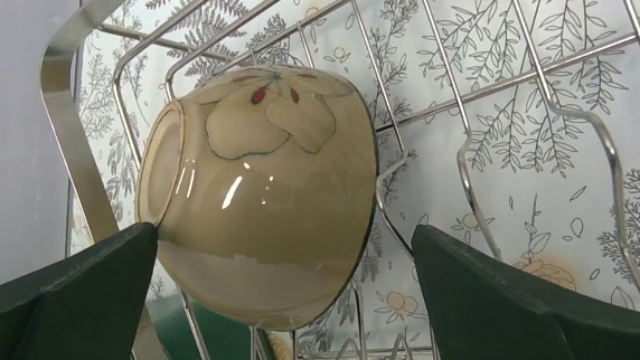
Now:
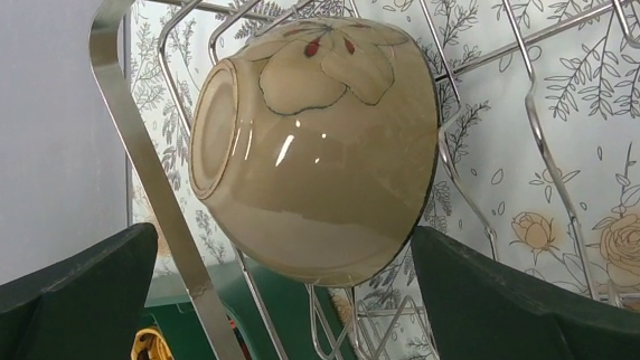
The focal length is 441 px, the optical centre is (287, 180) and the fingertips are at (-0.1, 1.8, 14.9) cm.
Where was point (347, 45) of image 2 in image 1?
[292, 94]
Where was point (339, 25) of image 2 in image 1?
[287, 74]
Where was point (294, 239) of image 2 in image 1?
[238, 280]
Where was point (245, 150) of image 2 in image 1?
[187, 189]
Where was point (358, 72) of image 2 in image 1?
[302, 120]
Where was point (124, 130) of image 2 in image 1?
[70, 157]
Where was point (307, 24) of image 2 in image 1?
[256, 71]
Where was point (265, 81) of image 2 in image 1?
[211, 124]
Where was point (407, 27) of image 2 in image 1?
[346, 77]
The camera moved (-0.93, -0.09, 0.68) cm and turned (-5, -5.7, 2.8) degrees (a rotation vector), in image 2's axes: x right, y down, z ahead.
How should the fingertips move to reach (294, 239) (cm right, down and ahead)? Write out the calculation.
In image 1: (238, 280)
Lens distortion: small
Corrected for the turn = (238, 280) rotated by (5, 5.7, -2.8) degrees = (286, 241)
Parallax in x = 286 - 294 = -8 px, too small to triangulate
Depth by eye ≈ 15.1 cm
Right of the camera = (x - centre x) × depth / focal length = (294 - 287) × 15.1 / 441 = 0.2 cm
Down from the camera = (y - centre y) × depth / focal length = (239 - 180) × 15.1 / 441 = 2.0 cm
Offset = (right, down, depth) - fingertips = (0.2, 2.0, 15.1) - (-0.1, 1.8, 14.9) = (0.3, 0.2, 0.2) cm
Between the fingers? yes
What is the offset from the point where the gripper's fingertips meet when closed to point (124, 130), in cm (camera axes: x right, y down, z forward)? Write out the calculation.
In image 1: (70, 157)
Lens distortion: too large to triangulate
Depth by eye ≈ 19.4 cm
Right of the camera = (x - centre x) × depth / focal length = (124 - 287) × 19.4 / 441 = -7.2 cm
Down from the camera = (y - centre y) × depth / focal length = (130 - 180) × 19.4 / 441 = -2.2 cm
Offset = (right, down, depth) - fingertips = (-7.2, -2.2, 19.4) - (-0.1, 1.8, 14.9) = (-7.1, -4.0, 4.5) cm
Between the fingers? no
